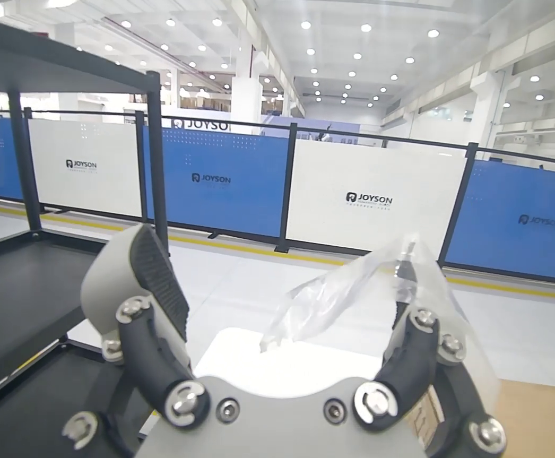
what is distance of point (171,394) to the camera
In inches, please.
2.4 in.
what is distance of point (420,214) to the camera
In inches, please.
90.1 in.
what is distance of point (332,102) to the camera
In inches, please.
243.0 in.
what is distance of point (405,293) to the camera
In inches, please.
3.8 in.
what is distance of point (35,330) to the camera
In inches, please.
12.1 in.
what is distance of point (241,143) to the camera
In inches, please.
92.1 in.
